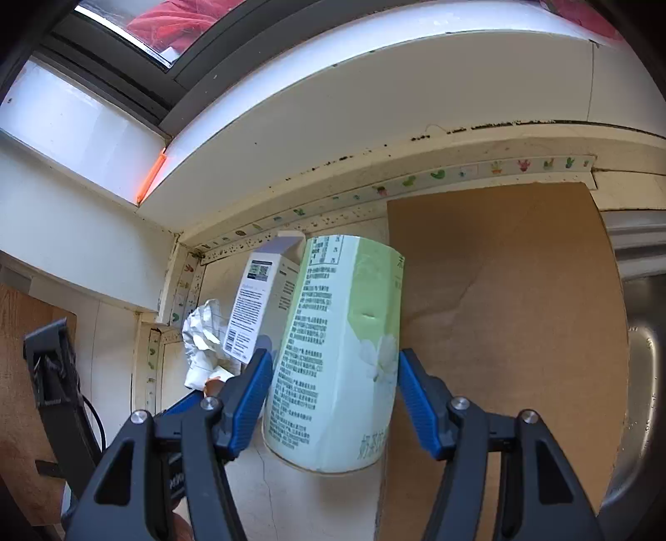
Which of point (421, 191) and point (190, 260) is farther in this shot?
point (190, 260)

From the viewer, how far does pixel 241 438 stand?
0.236 ft

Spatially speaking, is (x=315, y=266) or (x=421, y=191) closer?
(x=315, y=266)

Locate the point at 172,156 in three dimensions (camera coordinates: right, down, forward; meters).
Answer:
(-0.170, -0.135, 0.202)

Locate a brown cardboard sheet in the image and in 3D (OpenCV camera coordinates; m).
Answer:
(520,312), at (0.107, 0.016, 0.116)

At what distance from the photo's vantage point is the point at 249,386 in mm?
92

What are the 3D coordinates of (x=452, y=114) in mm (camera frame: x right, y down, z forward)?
(75, -108, 122)

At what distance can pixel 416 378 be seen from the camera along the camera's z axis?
9.6 cm

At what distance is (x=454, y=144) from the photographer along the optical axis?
136 millimetres

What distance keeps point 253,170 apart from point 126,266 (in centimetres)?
19.0

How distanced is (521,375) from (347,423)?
10.0 cm

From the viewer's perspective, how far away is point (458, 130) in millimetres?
132

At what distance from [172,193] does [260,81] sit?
13.6 centimetres

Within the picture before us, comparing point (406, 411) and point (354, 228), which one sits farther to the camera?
point (354, 228)

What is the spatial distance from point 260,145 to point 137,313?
0.306m

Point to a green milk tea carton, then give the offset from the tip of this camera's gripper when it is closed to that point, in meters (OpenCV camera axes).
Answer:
[337,354], offset (0.000, -0.009, -0.030)

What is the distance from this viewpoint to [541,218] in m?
0.121

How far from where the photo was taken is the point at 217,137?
0.490 feet

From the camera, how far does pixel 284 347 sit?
0.111 meters

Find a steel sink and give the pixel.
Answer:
[641,375]

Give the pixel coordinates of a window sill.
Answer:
(375, 96)
